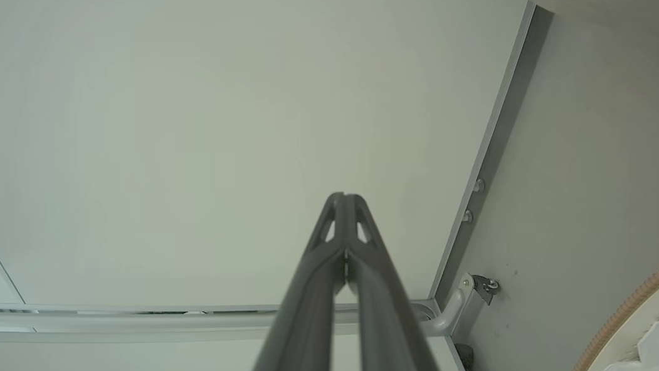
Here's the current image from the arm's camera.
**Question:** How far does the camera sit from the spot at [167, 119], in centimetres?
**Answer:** 62.0 cm

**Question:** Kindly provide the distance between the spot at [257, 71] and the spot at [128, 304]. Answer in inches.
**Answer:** 30.0 in

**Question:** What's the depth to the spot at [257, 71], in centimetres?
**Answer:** 59.2 cm

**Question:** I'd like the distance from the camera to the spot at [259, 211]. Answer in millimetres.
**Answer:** 753 mm

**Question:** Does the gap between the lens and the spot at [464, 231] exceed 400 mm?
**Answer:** yes

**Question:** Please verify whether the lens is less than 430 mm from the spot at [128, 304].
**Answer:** no

